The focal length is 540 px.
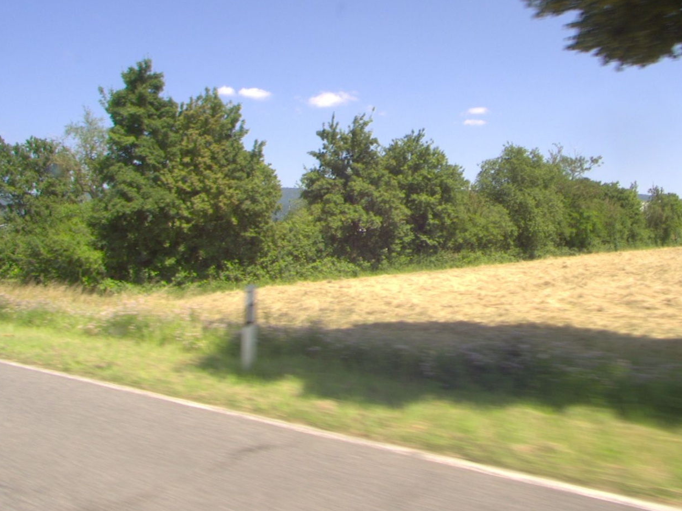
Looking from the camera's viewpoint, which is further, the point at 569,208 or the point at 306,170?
the point at 569,208

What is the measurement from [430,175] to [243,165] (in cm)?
1637

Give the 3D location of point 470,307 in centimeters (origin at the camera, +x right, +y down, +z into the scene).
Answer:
(481, 184, 1973)

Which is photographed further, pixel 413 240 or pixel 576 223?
pixel 576 223

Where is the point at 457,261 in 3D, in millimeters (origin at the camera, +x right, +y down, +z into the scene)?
(10055, 516, 45744)

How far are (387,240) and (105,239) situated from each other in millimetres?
20179

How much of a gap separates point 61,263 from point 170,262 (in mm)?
4645

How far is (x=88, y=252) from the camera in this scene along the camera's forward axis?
80.9ft

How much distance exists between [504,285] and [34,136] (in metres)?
38.5

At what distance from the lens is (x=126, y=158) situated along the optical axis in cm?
2596

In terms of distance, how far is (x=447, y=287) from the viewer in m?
28.2

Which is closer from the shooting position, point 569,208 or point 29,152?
point 29,152

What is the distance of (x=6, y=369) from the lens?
7.33 m

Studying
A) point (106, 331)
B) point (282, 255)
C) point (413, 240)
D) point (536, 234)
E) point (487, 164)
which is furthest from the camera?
point (487, 164)

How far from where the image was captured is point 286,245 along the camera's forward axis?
112 ft

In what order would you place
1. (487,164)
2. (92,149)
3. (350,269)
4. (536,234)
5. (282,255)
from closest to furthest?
(92,149), (282,255), (350,269), (536,234), (487,164)

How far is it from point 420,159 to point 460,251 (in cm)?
976

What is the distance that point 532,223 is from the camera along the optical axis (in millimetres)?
51525

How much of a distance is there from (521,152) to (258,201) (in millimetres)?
32625

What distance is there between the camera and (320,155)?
38.9m

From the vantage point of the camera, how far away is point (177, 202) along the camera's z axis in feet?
86.1

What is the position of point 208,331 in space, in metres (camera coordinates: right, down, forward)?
(-2.32, 1.30, 9.80)

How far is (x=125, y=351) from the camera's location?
8223mm
